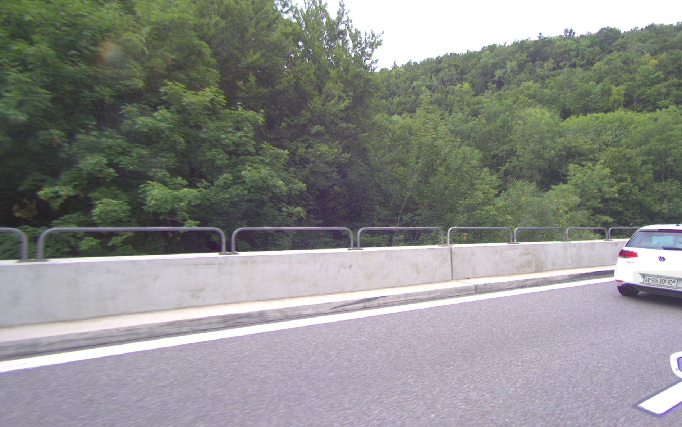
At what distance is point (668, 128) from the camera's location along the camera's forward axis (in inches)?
1892

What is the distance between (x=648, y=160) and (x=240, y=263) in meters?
64.3

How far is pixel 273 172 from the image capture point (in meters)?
9.27

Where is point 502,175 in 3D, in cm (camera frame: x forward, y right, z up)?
(6119, 2804, 637)

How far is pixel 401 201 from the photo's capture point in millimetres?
14558

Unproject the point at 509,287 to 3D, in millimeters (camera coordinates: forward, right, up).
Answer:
(7282, 3493, -1481)

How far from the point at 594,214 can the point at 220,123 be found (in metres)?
47.4

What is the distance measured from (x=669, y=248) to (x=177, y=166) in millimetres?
9894

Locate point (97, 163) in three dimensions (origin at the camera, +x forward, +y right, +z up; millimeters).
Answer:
(6837, -4652, 914)

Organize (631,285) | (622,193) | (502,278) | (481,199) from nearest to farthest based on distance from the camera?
1. (631,285)
2. (502,278)
3. (481,199)
4. (622,193)

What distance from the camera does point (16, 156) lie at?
7064 millimetres

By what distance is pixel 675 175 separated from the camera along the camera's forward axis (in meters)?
48.0

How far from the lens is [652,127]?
48299 mm

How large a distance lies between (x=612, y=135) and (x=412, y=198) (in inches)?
2226

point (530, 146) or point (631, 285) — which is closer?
point (631, 285)

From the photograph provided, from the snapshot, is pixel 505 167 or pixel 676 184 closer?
pixel 676 184

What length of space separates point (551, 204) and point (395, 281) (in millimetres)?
12238

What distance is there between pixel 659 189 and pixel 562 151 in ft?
40.9

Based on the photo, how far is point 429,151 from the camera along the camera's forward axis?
12879 millimetres

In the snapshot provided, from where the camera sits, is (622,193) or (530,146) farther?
(530,146)

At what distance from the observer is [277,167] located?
1090cm

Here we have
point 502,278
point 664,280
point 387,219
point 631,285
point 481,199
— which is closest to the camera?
point 664,280

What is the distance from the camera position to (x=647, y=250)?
546 centimetres
